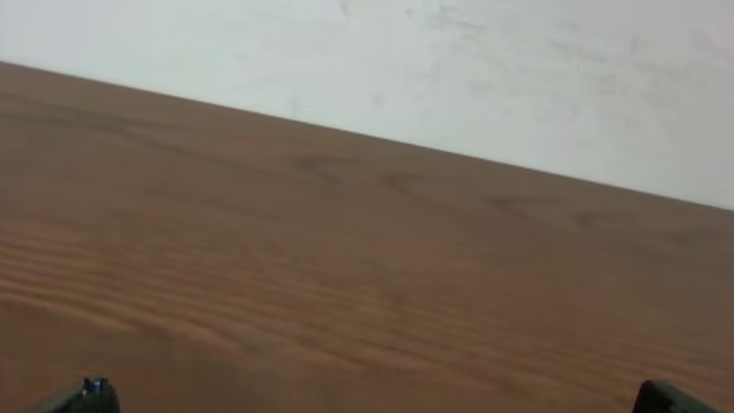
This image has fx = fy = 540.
Range to point (12, 2)? [m] Number only.
=> 0.567
How far does point (185, 265) lie from the point of view of this shot? [m] Number only.
=> 0.364
Give the 3D distance separating point (376, 10) and point (610, 190). [m] Number only.
=> 0.342
Estimate how far from the lens point (538, 380) is. [m] Number only.
=> 0.339
Find the distance between point (647, 114) and the camera. [m] Number only.
=> 0.607
please estimate depth for point (376, 10)
[m] Number only.
=> 0.561
